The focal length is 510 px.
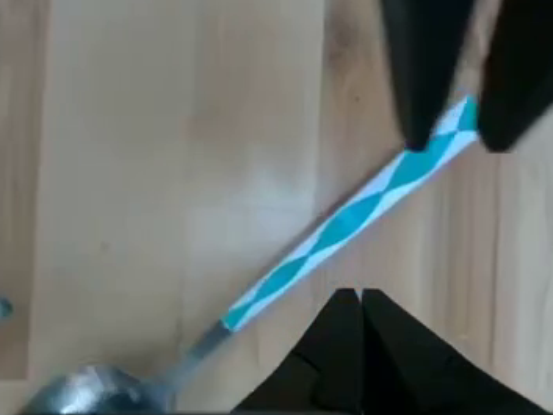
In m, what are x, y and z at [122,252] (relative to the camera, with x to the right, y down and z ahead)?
(-0.048, 0.014, 0.165)

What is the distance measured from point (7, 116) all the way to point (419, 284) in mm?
149

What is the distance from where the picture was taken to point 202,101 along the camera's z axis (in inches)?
6.79

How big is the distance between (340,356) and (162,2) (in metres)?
0.14

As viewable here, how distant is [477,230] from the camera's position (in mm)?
195

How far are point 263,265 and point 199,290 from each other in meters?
0.02

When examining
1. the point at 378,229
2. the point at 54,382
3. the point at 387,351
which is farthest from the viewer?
the point at 378,229

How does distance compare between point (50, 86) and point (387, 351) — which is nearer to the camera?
point (387, 351)

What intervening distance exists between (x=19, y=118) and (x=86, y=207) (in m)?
0.03

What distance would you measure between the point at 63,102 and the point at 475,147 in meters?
0.15

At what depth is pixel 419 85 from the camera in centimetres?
8.7

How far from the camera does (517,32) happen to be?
9.2 cm

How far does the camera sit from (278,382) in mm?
65

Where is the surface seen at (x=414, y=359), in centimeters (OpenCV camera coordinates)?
(2.0, 2.2, 7.1)

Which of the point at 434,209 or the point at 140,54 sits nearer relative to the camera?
the point at 140,54

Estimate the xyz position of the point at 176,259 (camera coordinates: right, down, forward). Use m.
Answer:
(-0.032, 0.017, 0.168)

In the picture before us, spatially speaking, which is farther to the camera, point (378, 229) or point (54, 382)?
point (378, 229)

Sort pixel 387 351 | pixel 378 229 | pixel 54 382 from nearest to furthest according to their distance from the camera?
pixel 387 351
pixel 54 382
pixel 378 229

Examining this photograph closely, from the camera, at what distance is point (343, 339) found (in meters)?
0.08

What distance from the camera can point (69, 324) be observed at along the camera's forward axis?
0.16 metres

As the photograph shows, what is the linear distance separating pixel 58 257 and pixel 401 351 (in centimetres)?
12.1

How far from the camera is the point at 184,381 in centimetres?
16.7

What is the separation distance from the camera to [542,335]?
0.657 ft
